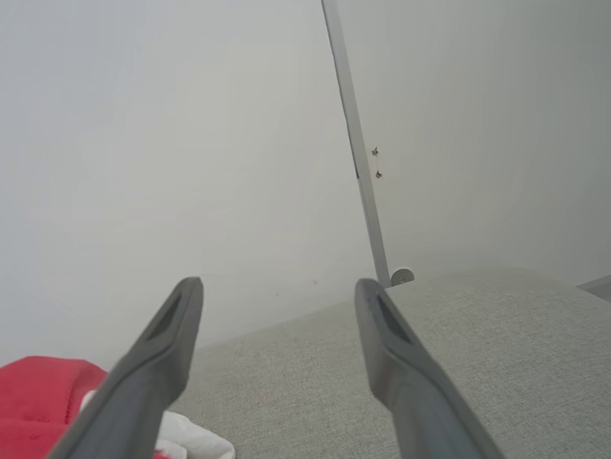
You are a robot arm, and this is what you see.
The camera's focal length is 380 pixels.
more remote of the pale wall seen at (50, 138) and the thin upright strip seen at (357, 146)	The thin upright strip.
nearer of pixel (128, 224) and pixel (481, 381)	Pixel (481, 381).
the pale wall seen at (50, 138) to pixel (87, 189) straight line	3.0 inches.
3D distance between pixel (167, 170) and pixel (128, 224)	3.8 inches.
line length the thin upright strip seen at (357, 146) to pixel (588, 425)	17.7 inches.
